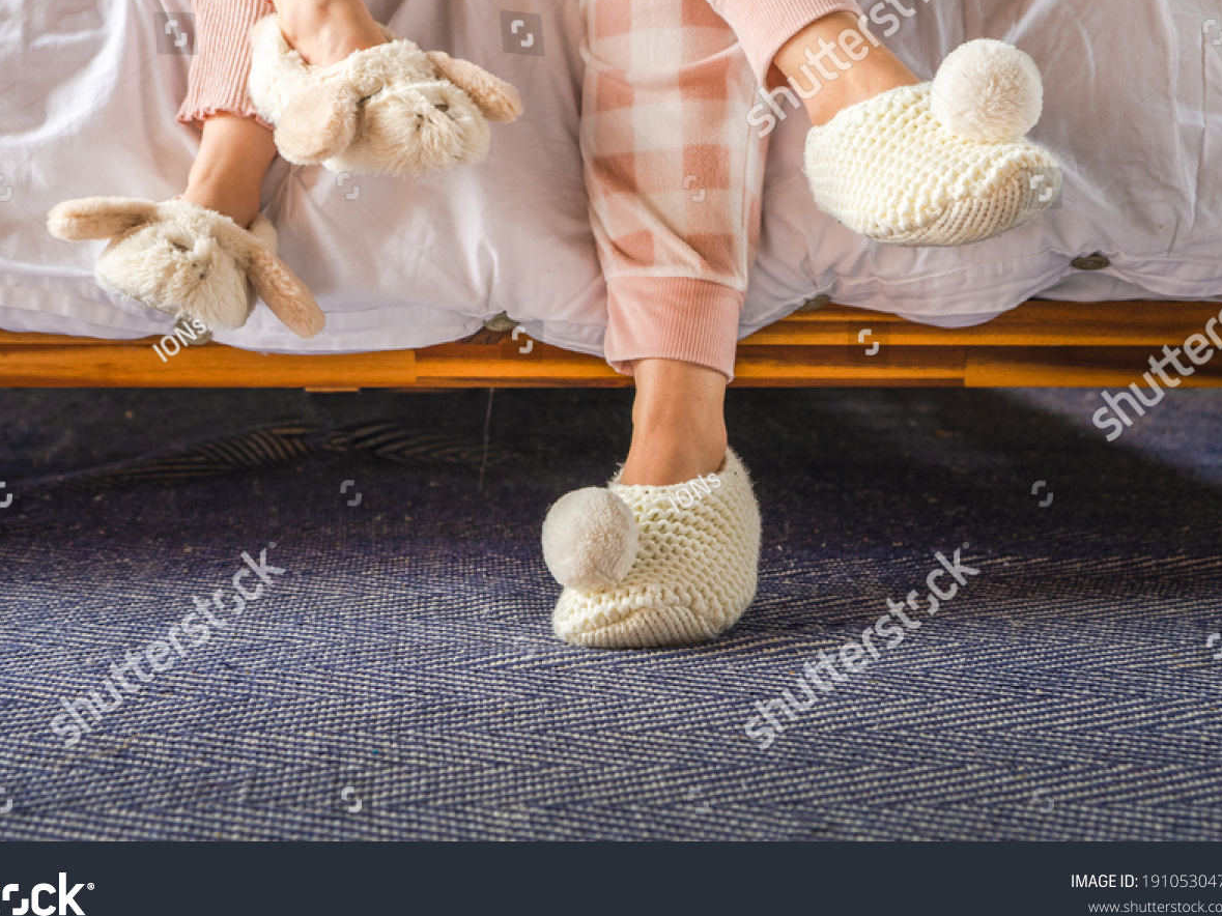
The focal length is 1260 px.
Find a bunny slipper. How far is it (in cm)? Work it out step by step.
Location: (190, 261)
Edge pixels: (53, 211), (320, 308)
Size in the image = √((320 - 53)² + (308 - 211)²) = 284 px
Actual size ≈ 17.9 cm
Distance = focal length × actual size / size in the image = 1260 × 17.9 / 284 = 79.4 cm
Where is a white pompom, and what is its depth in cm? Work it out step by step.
Location: (987, 92)
Edge pixels: (933, 87), (1043, 96)
Size in the image = √((1043 - 933)² + (96 - 87)²) = 110 px
Actual size ≈ 6.3 cm
Distance = focal length × actual size / size in the image = 1260 × 6.3 / 110 = 72.2 cm
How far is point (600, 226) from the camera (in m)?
0.905
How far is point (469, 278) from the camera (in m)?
0.902
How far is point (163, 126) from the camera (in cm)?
91.7
